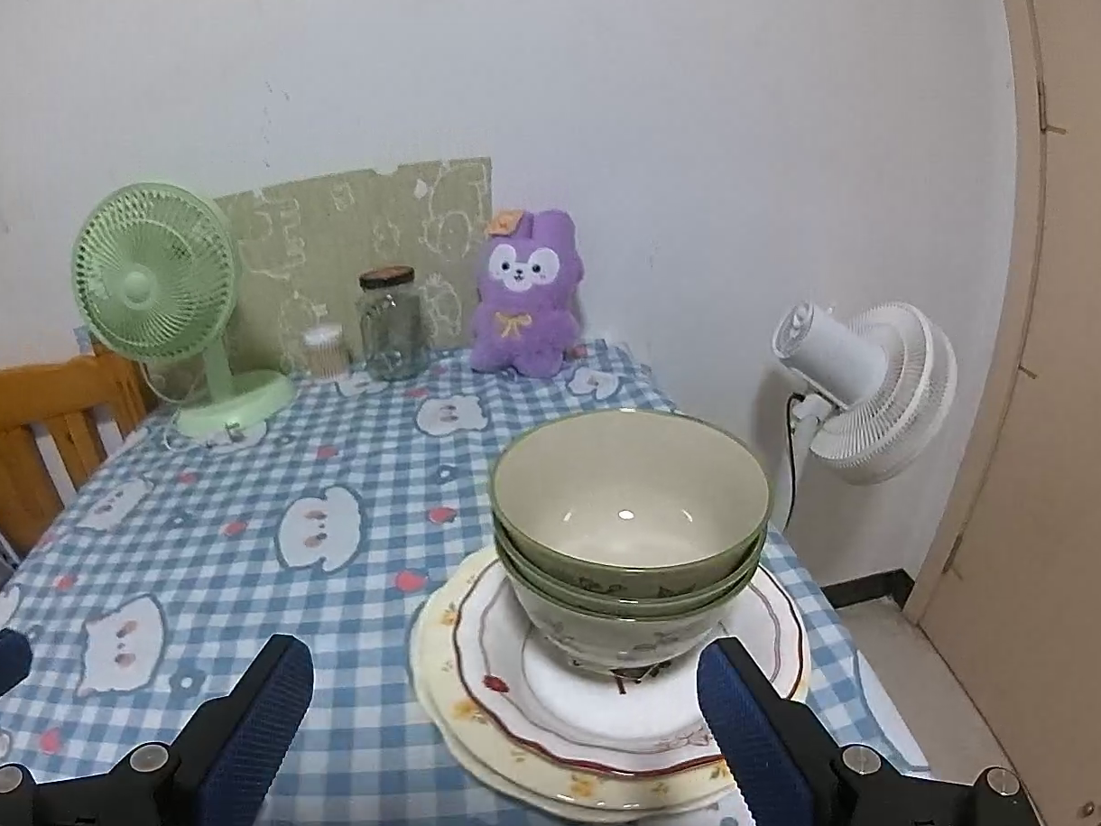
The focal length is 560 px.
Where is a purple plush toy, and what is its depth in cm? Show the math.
Position in the image: (522, 299)
Edge pixels: (479, 288), (576, 296)
Size in pixels = √((576 − 479)² + (296 − 288)²) = 97 px
Real size ≈ 12.1 cm
Depth = focal length × real size ÷ size in pixels = 560 × 12.1 ÷ 97 = 69.9 cm
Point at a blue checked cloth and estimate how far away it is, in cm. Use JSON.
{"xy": [292, 579], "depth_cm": 39.0}
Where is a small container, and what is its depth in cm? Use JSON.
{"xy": [324, 348], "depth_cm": 68.6}
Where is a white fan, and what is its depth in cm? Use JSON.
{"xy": [870, 389], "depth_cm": 64.6}
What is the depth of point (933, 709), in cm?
92.7
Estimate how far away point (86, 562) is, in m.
0.41
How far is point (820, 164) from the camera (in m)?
0.66
